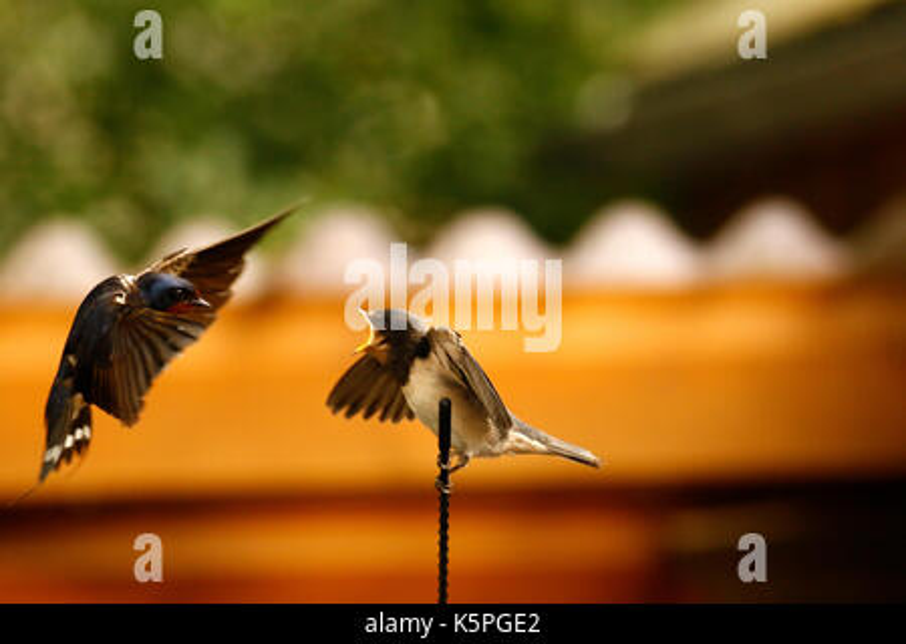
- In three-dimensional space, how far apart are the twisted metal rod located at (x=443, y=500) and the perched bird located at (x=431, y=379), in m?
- 0.078 m
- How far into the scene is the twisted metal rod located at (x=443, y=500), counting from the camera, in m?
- 0.947 m
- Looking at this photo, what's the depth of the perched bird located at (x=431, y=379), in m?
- 0.915 m
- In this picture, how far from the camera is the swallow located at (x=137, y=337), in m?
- 0.897 m
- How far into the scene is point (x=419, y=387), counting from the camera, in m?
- 0.920 m
